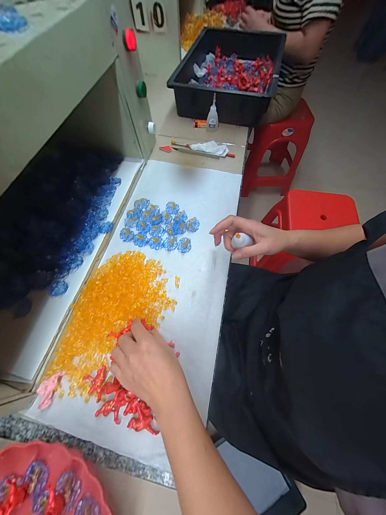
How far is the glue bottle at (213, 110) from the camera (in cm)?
54.2
